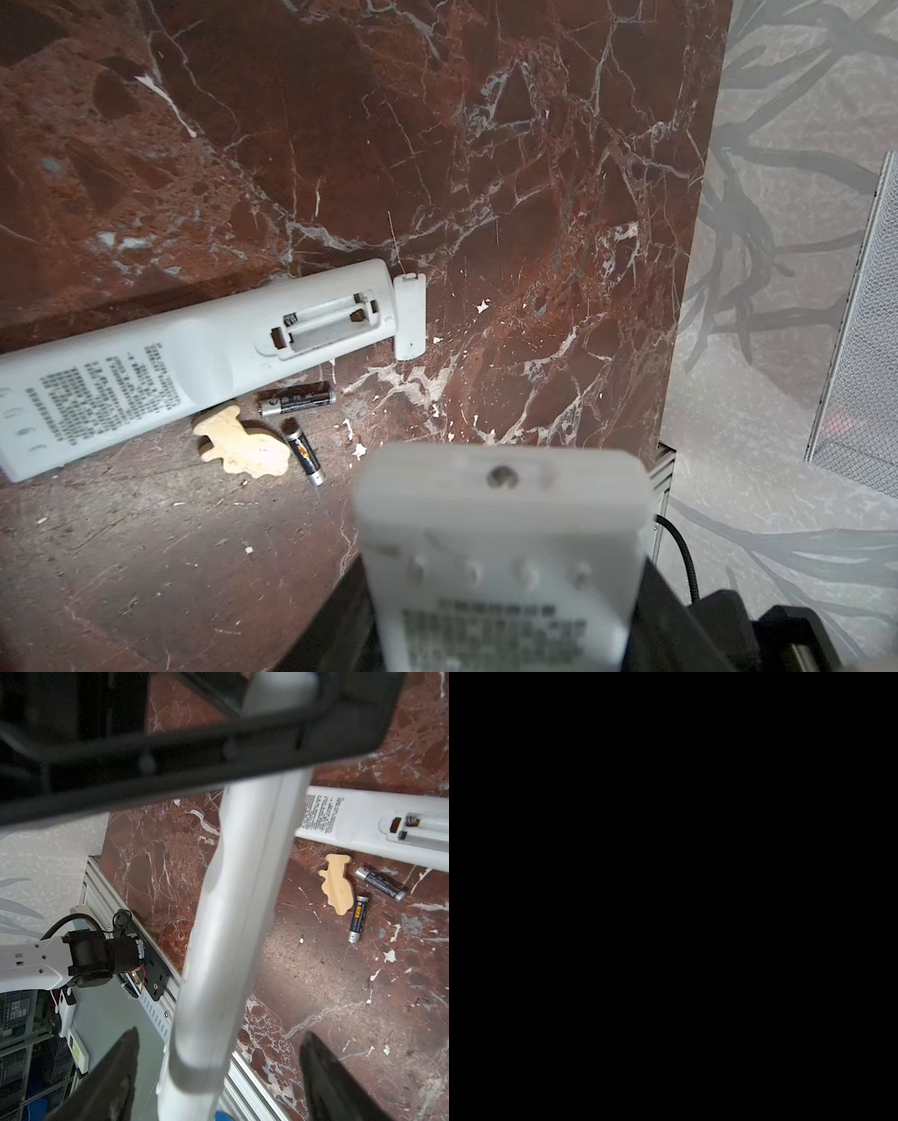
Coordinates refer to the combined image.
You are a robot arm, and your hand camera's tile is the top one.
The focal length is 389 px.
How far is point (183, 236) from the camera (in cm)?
19.3
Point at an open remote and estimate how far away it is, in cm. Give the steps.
Position in the image: (132, 377)
Opposite edges: (181, 310), (207, 408)
Size in pixels = √((207 - 181)² + (408 - 310)²) = 101 px
Physical size ≈ 4.9 cm
Depth = focal length × physical size / size in pixels = 389 × 4.9 / 101 = 18.9 cm
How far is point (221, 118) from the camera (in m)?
0.19
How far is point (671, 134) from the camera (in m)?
0.48
